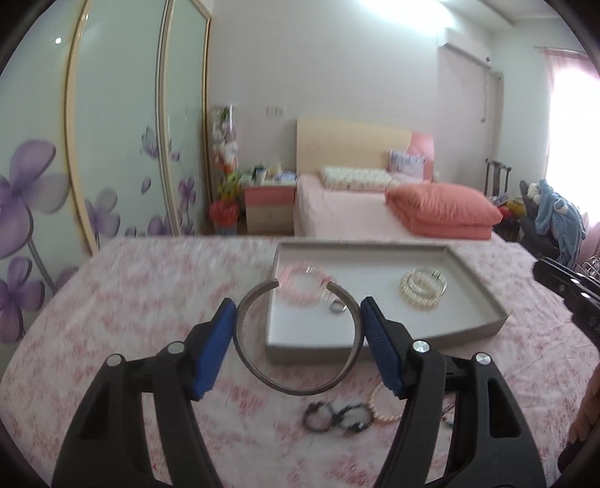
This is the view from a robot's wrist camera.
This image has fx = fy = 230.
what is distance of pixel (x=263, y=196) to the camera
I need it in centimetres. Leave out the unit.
196.4

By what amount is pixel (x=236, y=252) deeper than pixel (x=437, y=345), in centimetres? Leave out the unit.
19.9

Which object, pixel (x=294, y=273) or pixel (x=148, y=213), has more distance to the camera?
pixel (x=148, y=213)

